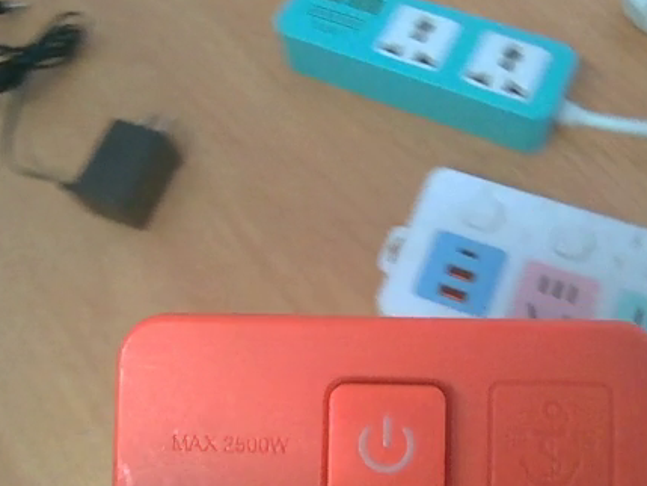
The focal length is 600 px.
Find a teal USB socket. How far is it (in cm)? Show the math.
Location: (487, 79)
Edges: (278, 14), (563, 104)
Apparent size = sqrt((563 - 278)^2 + (104 - 14)^2) = 299 px
Real size: about 16.0 cm
Depth = focal length * real size / apparent size = 600 * 16.0 / 299 = 32.1 cm
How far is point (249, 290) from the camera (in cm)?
30.2
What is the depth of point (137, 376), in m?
0.06
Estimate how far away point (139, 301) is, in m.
0.30
